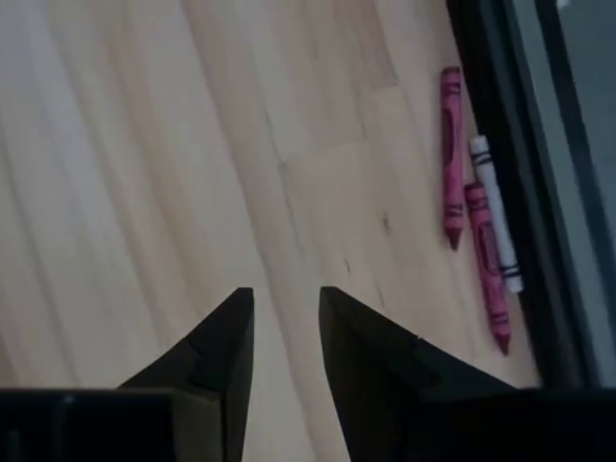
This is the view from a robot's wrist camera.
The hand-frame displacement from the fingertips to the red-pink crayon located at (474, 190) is 10.3 cm right, 0.2 cm up and 10.9 cm forward.
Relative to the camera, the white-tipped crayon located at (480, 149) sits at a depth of 21.0 cm.
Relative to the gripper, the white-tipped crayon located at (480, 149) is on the right.
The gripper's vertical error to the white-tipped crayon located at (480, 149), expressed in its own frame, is 2.1 cm up.
